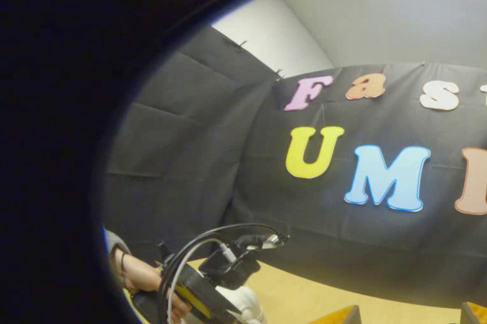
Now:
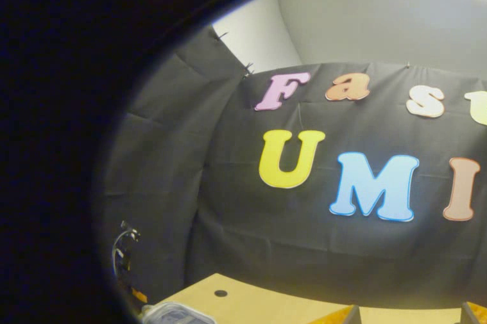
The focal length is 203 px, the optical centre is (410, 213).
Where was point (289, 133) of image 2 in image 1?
[312, 129]
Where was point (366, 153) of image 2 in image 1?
[380, 145]
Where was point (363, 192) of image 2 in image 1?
[375, 182]
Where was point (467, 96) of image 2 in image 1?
[483, 88]
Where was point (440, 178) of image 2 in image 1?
[453, 168]
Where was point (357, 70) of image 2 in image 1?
[374, 70]
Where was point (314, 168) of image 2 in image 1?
[333, 160]
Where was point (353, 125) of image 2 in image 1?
[370, 121]
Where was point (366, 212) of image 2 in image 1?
[377, 201]
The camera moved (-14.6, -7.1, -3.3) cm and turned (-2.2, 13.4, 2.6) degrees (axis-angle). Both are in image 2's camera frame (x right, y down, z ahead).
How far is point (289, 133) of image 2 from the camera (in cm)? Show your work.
In image 1: (312, 129)
Lens distortion: too large to triangulate
Estimated depth ~ 73.1 cm
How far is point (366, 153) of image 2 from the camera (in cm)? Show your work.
In image 1: (380, 145)
Lens distortion: too large to triangulate
Estimated depth ~ 78.1 cm
